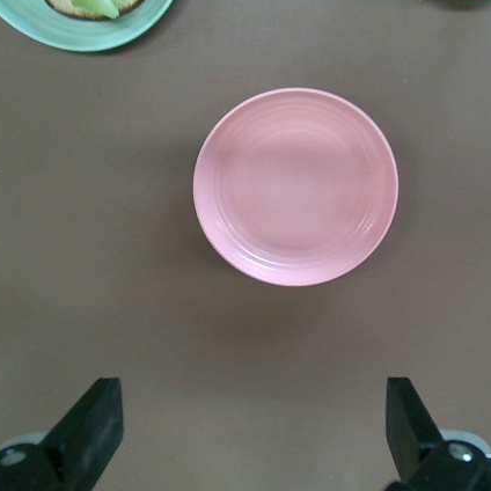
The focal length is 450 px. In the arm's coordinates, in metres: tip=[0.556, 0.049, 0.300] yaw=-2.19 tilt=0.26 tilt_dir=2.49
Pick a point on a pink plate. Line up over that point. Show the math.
Pink plate: at (297, 181)
Where the gripper would land: (275, 176)
Gap right in the picture ≈ 0.021 m
Gap up in the picture ≈ -0.006 m
Picture right, in the arm's axes = (cos(yaw), sin(yaw)) = (cos(-2.19), sin(-2.19)) = (-0.580, -0.814)
Picture up, in the arm's axes = (-sin(yaw), cos(yaw)) = (0.814, -0.580)
Move = gap right × picture right + gap up × picture up = 0.021 × (-0.580, -0.814) + (-0.006) × (0.814, -0.580) = (-0.017, -0.014) m
Goal = tip + move = (0.556, 0.049) + (-0.017, -0.014) = (0.539, 0.035) m
Distance to move = √((-0.017)² + (-0.014)²) = 0.022 m
Lined up before the move (within 0.02 m)? 0.022 ≥ 0.02, so no
